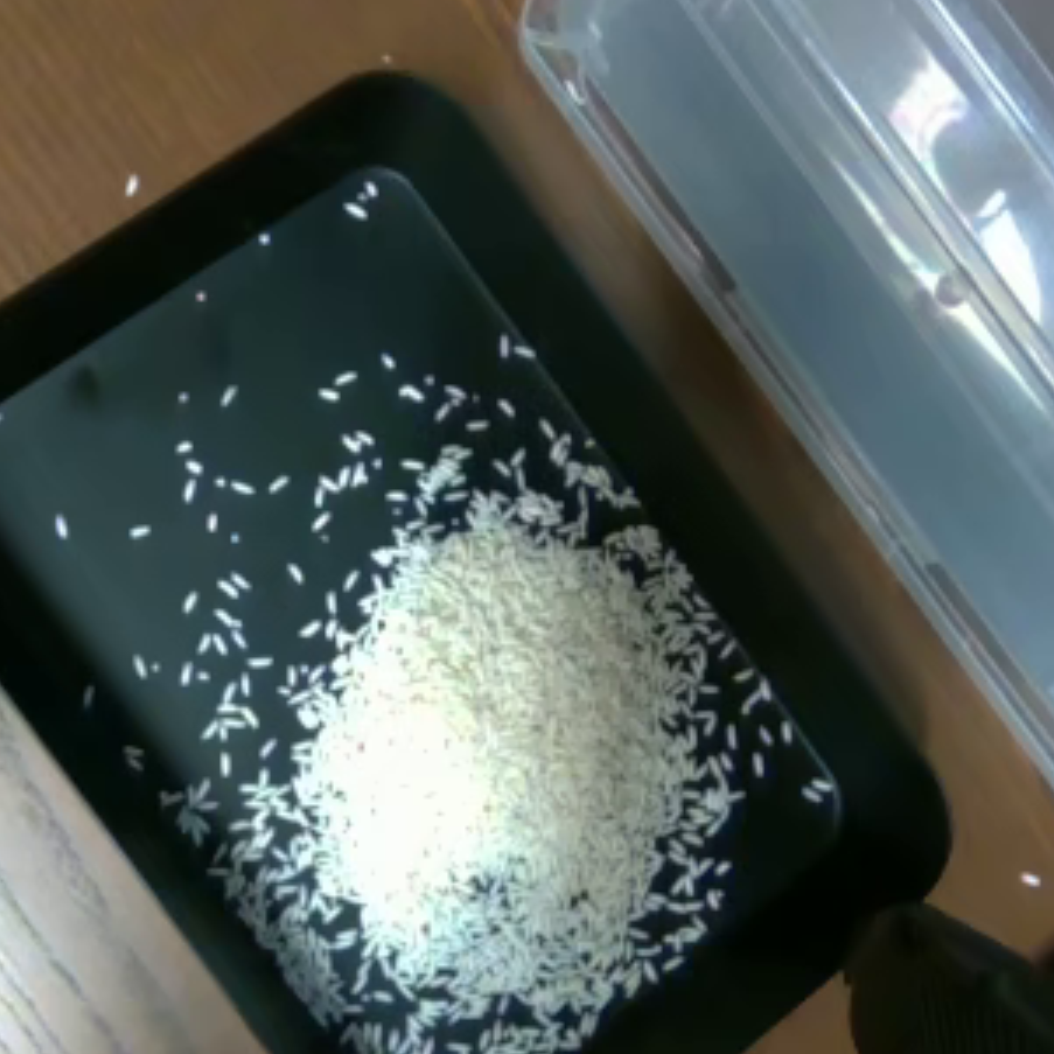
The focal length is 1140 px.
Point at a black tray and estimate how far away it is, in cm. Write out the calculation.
Location: (190, 309)
Edge pixels: (130, 856), (700, 448)
Apparent size = √((700 − 130)² + (856 − 448)²) = 701 px
Real size ≈ 19.7 cm
Depth = focal length × real size / apparent size = 1140 × 19.7 / 701 = 32.0 cm
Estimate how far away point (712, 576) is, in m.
0.339
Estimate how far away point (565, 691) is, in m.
0.336
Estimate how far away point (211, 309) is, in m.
0.331
